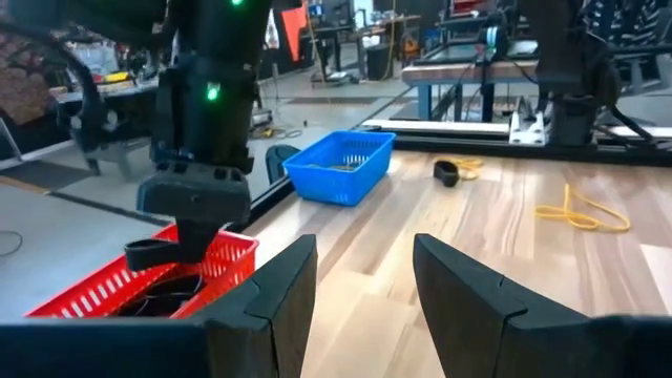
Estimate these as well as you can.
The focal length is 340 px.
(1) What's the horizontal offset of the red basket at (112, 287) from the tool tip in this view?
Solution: The arm's lateral step to align the jaws with the red basket at (112, 287) is 206 mm left.
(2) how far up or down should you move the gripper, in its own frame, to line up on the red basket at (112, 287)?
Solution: Looking through the wrist camera, the vertical separation between the gripper's forward line and the red basket at (112, 287) is 122 mm down.
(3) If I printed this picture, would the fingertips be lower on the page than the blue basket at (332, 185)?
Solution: Yes.
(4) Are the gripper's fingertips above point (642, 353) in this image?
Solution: Yes.
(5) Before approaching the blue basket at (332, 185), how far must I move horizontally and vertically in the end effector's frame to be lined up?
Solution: In the gripper frame, pointing the fingers straight at the blue basket at (332, 185) calls for a shift of 19 mm left and 86 mm down.
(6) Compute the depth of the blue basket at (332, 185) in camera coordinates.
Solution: The blue basket at (332, 185) has a depth from the camera of 439 mm.
